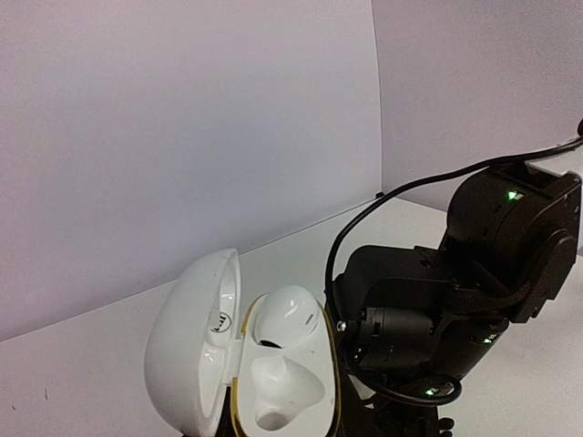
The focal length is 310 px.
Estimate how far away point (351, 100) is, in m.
0.804
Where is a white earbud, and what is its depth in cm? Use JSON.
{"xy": [288, 316], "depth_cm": 8.0}
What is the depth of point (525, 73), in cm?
50.4
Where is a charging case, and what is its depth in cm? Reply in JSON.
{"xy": [284, 389], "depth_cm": 6.7}
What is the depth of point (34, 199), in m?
0.420
